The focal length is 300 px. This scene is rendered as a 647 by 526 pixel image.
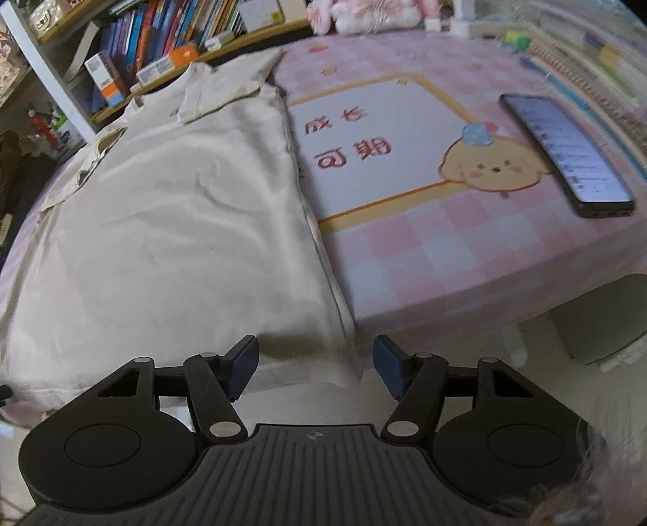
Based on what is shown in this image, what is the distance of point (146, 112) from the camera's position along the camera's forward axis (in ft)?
1.562

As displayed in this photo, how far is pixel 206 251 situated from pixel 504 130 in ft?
0.897

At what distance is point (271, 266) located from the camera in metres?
0.189

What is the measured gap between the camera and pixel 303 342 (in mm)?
161

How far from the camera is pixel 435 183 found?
19.5cm

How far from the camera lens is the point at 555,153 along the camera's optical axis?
0.169 meters

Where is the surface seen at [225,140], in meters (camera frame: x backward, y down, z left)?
(-0.288, -0.135, 0.091)

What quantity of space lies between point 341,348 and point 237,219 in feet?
0.405

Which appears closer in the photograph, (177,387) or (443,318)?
(177,387)

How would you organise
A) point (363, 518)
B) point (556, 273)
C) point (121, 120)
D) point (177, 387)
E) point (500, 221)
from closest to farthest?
1. point (363, 518)
2. point (177, 387)
3. point (556, 273)
4. point (500, 221)
5. point (121, 120)

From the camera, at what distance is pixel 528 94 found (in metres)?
0.234

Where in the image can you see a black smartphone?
(566, 153)

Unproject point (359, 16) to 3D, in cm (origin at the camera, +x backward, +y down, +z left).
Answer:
(-39.6, -45.4, -8.4)

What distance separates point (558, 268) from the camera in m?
0.141

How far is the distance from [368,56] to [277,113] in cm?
20.5

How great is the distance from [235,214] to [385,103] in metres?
0.190

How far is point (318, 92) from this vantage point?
1.035 ft

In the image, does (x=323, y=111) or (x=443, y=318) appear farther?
(x=323, y=111)
